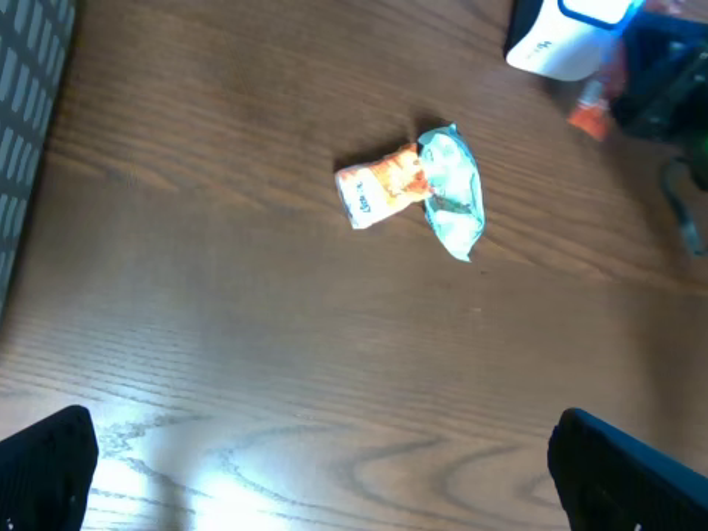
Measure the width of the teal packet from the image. Roughly 4.2 centimeters.
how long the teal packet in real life Roughly 11.8 centimeters.
